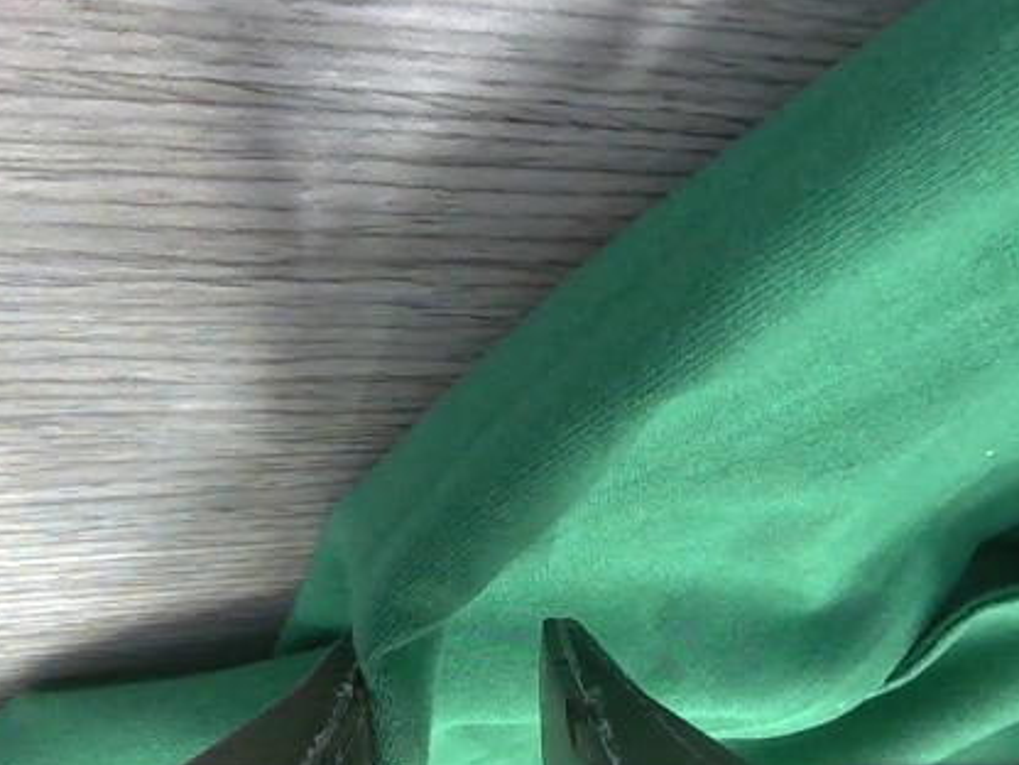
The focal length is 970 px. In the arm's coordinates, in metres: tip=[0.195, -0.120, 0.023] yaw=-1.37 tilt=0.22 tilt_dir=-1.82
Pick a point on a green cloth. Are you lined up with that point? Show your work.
Green cloth: at (885, 447)
Spot straight below the gripper: (468, 613)
Gap right in the image ≈ 0.063 m
Gap up in the image ≈ 0.023 m
Image right, in the arm's axes = (cos(yaw), sin(yaw)) = (cos(-1.37), sin(-1.37)) = (0.199, -0.980)
Image up, in the arm's axes = (-sin(yaw), cos(yaw)) = (0.980, 0.199)
Move = gap right × image right + gap up × image up = 0.063 × (0.199, -0.980) + 0.023 × (0.980, 0.199) = (0.035, -0.057) m
New position = tip + move = (0.195, -0.120) + (0.035, -0.057) = (0.230, -0.177) m
Distance to move = √(0.035² + (-0.057)²) = 0.067 m
Lined up (within 0.02 m)? 0.067 ≥ 0.02, so no
